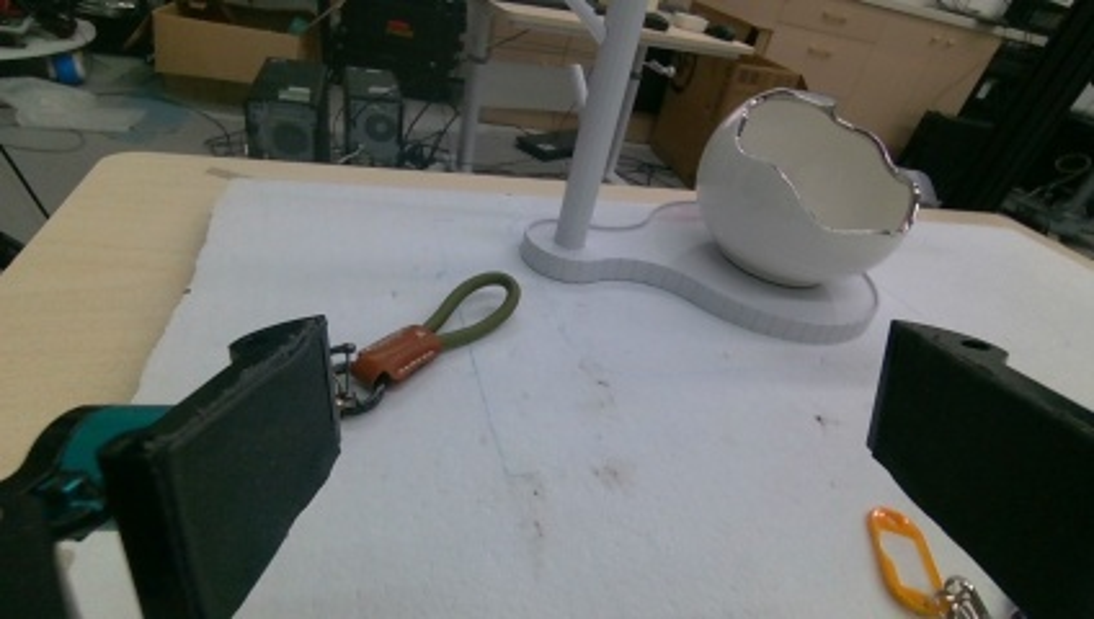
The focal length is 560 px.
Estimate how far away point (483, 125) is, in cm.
256.8
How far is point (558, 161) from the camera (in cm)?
234.7
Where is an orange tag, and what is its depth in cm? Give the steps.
Pixel: (408, 349)
Edges: (357, 377), (438, 336)
Span in the image = sqrt((438 - 357)^2 + (377 - 336)^2) = 91 px
Real span: about 4.2 cm
Depth = focal length * real span / span in the image = 560 * 4.2 / 91 = 25.8 cm
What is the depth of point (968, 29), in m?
2.683
